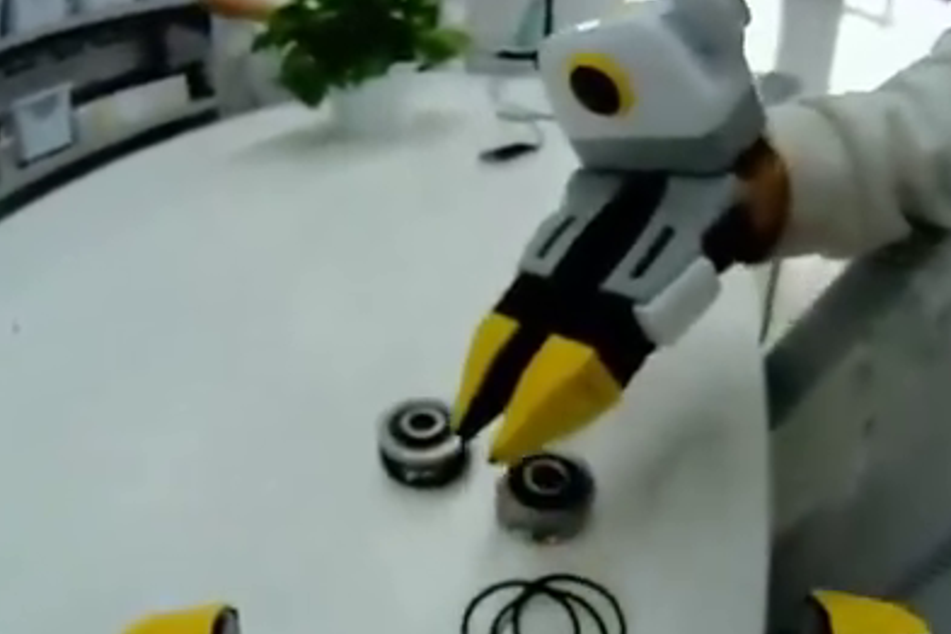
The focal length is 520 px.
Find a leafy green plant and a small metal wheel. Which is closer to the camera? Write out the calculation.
Leafy green plant: pixel (339, 32), depth ≈ 62.3 cm
Small metal wheel: pixel (419, 448), depth ≈ 22.2 cm
Depths: 22.2 < 62.3
Answer: small metal wheel
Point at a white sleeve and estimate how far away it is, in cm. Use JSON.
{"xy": [894, 158], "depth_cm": 20.3}
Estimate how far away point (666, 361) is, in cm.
31.4
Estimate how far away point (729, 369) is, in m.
0.313
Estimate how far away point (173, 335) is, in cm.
30.7
